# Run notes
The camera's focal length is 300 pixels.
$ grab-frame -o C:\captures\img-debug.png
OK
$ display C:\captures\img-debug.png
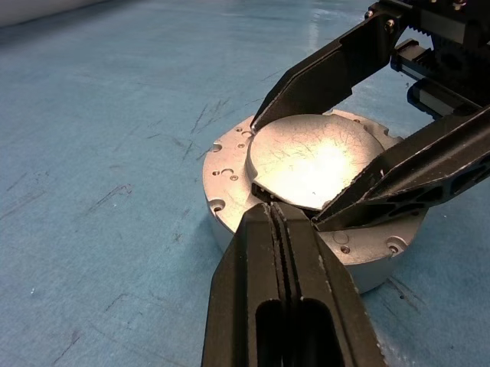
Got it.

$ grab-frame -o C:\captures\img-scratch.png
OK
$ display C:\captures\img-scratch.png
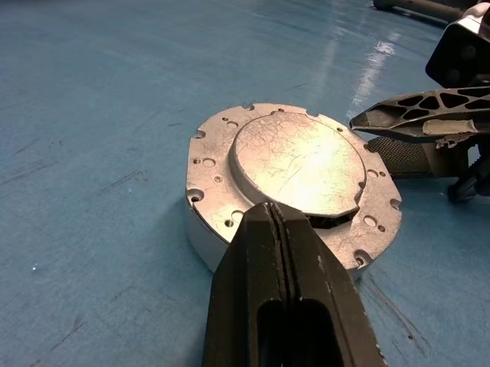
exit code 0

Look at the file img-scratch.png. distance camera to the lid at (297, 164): 120 millimetres.
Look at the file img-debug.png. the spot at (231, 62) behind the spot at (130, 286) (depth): 188 millimetres.
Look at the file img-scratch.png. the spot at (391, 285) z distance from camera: 137 millimetres.
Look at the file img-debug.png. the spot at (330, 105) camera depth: 145 millimetres.
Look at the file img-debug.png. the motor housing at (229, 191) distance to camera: 121 millimetres.
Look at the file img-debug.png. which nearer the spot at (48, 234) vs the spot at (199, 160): The spot at (48, 234).
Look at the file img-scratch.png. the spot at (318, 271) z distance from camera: 66 millimetres.
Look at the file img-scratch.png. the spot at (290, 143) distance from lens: 127 millimetres.
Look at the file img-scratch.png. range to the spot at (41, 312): 105 millimetres.
